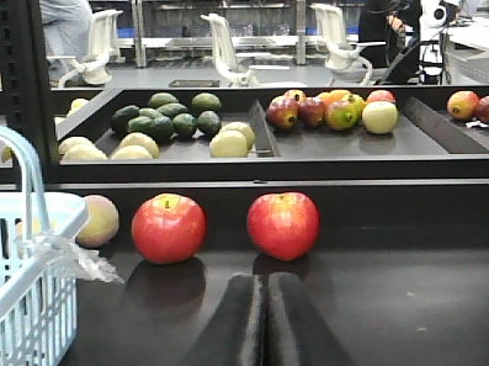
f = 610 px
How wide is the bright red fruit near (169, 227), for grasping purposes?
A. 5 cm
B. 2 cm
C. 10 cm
C.
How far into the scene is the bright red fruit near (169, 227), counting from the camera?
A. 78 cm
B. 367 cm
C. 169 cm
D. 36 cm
A.
